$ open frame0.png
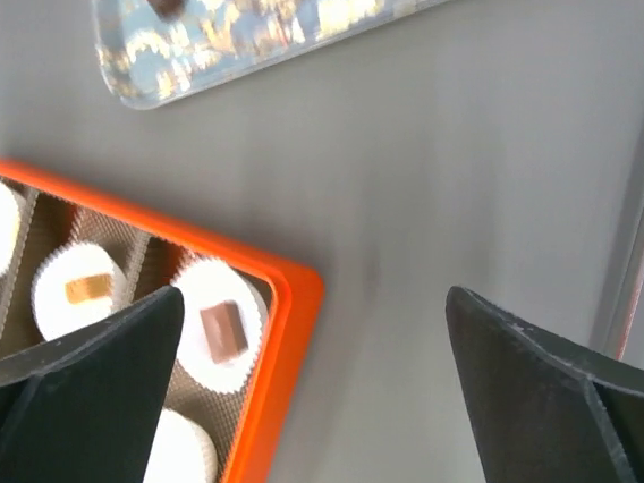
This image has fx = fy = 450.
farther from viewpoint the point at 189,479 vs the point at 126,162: point at 126,162
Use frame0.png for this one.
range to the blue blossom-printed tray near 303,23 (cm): 29
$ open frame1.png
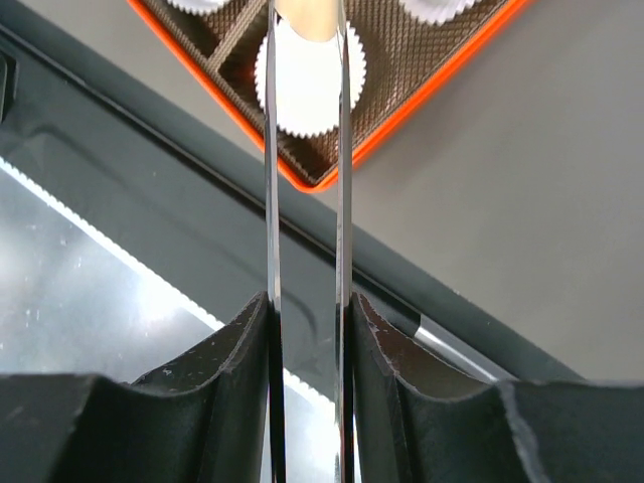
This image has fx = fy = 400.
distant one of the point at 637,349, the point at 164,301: point at 164,301
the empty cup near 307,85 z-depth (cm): 25
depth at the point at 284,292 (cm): 34
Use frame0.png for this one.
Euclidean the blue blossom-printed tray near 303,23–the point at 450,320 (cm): 22
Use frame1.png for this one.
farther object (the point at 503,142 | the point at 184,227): point at 184,227
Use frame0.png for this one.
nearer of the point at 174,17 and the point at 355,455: point at 355,455
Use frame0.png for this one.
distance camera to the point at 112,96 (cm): 35
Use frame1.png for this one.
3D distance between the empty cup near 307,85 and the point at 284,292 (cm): 17
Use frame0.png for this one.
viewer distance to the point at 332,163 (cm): 28
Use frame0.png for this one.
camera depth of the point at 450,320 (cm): 15
